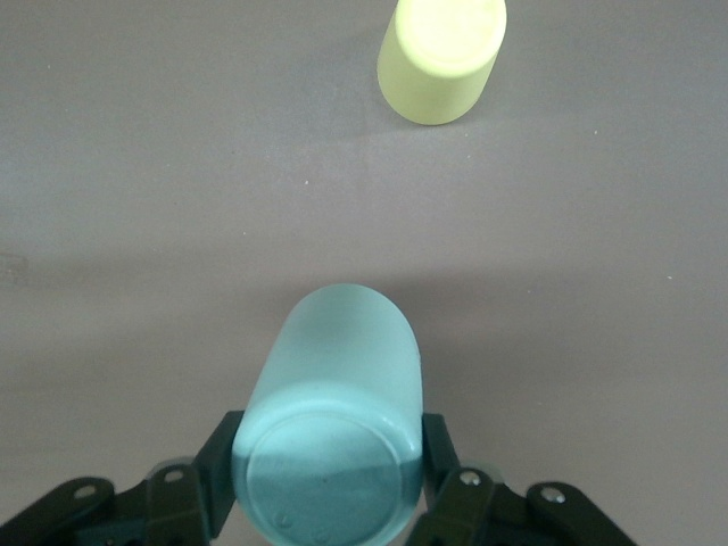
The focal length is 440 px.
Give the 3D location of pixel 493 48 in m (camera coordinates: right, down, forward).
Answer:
(0.064, -0.115, 0.222)

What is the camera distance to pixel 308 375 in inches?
5.10

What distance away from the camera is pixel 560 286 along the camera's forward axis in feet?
1.040

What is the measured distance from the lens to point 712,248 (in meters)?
0.309

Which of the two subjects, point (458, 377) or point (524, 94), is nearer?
point (524, 94)

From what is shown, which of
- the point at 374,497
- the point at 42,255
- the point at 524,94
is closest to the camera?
the point at 374,497

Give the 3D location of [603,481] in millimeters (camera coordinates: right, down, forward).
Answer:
(184, 161, 339)

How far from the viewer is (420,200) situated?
31.1 centimetres

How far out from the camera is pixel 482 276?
1.043ft

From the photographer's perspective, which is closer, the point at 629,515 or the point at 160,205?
the point at 160,205

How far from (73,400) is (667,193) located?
1.538 ft

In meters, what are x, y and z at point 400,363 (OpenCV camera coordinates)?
(0.012, 0.030, 0.150)

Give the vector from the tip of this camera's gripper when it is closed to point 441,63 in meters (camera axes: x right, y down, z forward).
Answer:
(0.049, -0.167, 0.059)

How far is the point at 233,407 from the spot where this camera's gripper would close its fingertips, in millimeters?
203

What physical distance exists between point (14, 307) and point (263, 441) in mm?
318

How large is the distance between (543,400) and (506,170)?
0.174 metres

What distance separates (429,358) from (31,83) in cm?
34.5

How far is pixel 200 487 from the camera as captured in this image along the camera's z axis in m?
0.113

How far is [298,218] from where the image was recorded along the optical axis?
31.6 cm

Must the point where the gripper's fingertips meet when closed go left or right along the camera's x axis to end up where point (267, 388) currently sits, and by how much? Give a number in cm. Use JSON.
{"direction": "left", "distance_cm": 1.9}

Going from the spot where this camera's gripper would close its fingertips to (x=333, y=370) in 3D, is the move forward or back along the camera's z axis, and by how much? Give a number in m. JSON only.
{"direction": "back", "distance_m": 0.032}

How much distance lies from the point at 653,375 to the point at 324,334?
0.290 meters

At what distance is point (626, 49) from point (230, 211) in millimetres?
292

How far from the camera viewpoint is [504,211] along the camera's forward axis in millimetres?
310

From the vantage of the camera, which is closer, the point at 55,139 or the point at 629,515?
the point at 55,139

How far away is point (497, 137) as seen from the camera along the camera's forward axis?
30.3cm

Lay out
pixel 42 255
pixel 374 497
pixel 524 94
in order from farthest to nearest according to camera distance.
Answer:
pixel 42 255
pixel 524 94
pixel 374 497
